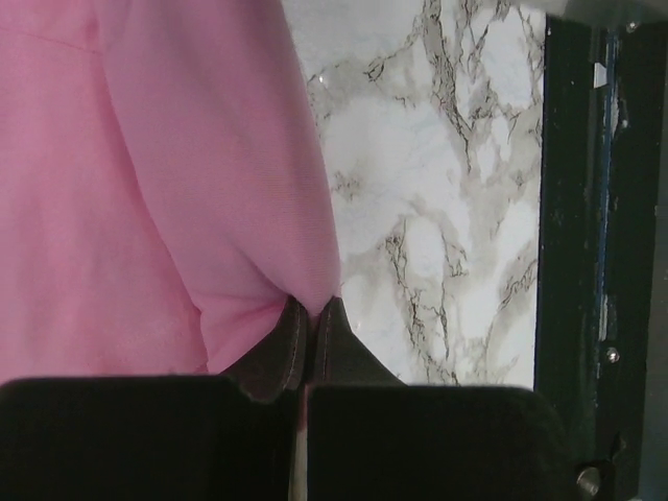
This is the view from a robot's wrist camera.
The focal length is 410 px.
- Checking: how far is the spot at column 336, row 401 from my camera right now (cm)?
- Depth: 3.3 cm.
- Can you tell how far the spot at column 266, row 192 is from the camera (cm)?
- Close to 14.0 cm.
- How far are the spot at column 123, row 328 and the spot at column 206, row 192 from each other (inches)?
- roughly 2.7 in
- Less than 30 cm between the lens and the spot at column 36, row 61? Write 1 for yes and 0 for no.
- 1
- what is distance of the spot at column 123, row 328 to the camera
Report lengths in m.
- Roughly 0.166 m.
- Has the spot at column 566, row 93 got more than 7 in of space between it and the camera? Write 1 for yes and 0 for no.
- 1
